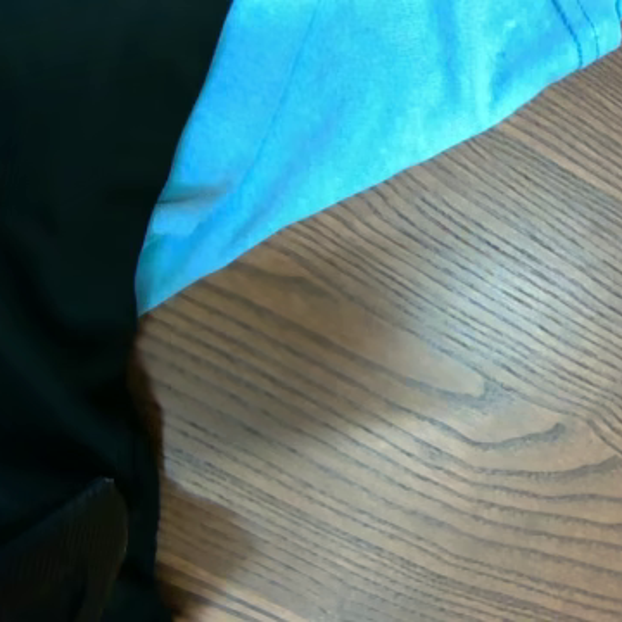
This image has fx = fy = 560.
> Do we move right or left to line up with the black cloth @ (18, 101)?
Left
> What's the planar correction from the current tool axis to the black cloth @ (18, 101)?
Left by 12.3 cm; up by 5.4 cm
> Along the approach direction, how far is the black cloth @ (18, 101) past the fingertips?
About 12.4 cm
